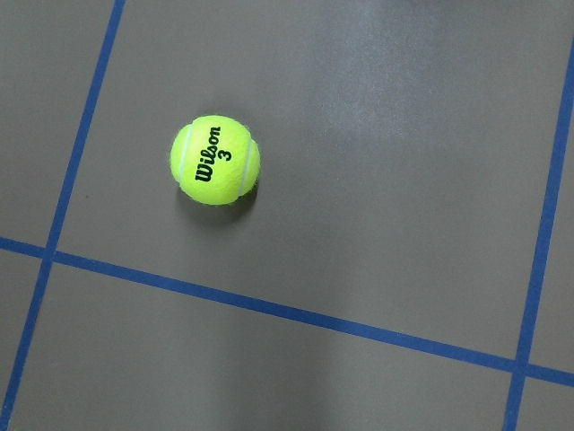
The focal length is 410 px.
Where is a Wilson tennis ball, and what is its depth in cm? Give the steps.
Position in the image: (213, 157)
Edges: (190, 123), (240, 196)
Apparent size = √((240 − 190)² + (196 − 123)²) = 88 px
Real size ≈ 6.5 cm
Depth = focal length × real size / apparent size = 410 × 6.5 / 88 = 30.3 cm
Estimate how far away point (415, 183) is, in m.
0.343
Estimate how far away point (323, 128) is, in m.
0.355
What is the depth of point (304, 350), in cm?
33.9
